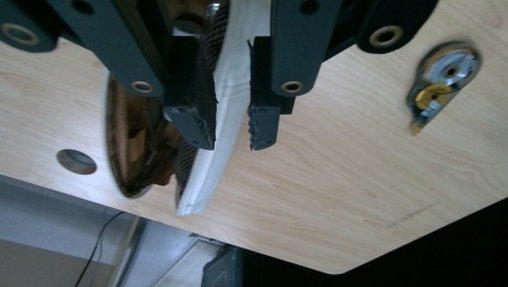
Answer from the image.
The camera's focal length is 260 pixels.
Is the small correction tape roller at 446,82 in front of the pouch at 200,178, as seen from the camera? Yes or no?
no

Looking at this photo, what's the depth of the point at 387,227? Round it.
44 centimetres

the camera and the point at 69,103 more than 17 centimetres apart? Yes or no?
yes

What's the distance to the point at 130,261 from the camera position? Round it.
146 centimetres

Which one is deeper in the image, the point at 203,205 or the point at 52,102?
the point at 52,102

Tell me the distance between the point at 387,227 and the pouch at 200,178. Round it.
38 centimetres

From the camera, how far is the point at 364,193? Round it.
38 centimetres

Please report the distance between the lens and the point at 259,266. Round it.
140 centimetres

